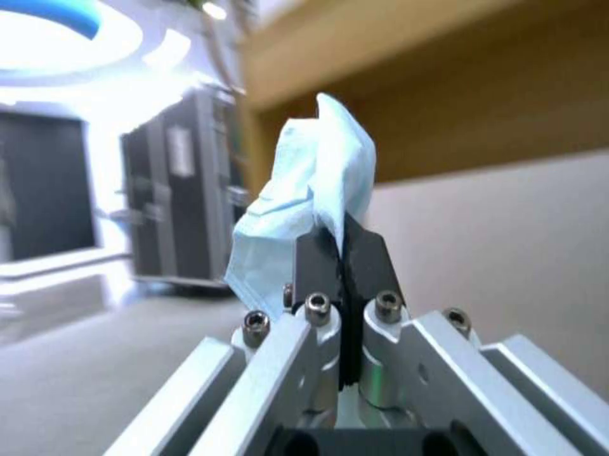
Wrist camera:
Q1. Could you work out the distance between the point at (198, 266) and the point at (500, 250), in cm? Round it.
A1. Approximately 213 centimeters

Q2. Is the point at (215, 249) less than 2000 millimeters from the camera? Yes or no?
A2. No

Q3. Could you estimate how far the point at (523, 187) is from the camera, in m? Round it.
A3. Approximately 0.83 meters

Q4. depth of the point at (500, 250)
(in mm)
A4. Approximately 873 millimeters

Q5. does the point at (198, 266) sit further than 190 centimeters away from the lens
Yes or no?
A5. Yes

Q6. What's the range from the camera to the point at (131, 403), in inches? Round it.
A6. Approximately 48 inches

